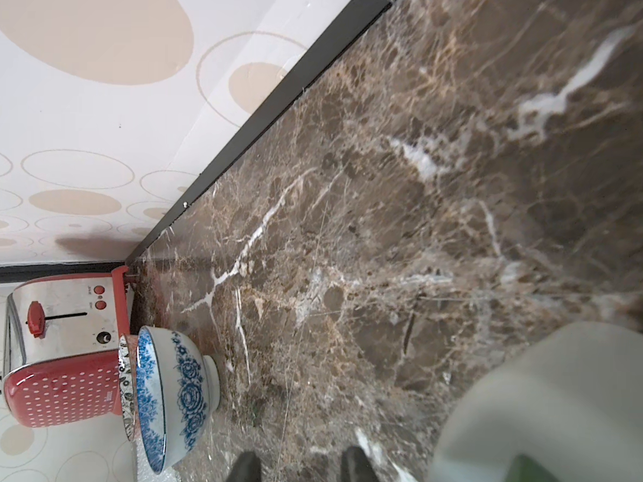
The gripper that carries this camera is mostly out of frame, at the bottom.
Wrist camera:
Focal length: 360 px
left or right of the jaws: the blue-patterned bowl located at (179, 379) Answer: Pretty sure it's left.
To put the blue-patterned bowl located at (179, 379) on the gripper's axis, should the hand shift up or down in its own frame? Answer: Move down.
